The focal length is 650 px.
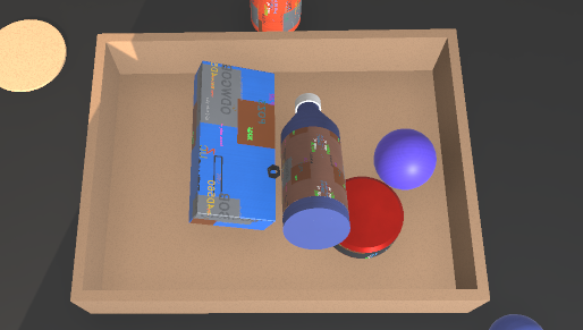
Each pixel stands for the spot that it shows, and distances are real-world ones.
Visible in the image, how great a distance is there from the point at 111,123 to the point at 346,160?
274mm

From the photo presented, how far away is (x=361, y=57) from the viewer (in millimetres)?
763

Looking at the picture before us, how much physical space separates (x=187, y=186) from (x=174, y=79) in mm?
140

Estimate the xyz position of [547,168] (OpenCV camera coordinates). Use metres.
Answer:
(0.290, 0.004, 0.755)

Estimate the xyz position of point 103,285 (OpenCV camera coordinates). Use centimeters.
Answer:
(-20.3, 13.0, 68.7)

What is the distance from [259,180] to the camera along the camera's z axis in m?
0.69

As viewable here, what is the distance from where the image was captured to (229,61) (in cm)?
76.4

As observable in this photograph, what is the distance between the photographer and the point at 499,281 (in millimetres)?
705

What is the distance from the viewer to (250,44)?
731 mm

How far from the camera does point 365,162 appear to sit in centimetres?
74.8

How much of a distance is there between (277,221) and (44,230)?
0.26 meters

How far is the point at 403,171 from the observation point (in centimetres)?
68.5

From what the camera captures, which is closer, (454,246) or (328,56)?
(454,246)

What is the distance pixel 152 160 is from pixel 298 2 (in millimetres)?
251

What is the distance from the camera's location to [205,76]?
0.71 meters

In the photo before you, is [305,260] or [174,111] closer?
[305,260]

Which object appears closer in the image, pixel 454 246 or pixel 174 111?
pixel 454 246
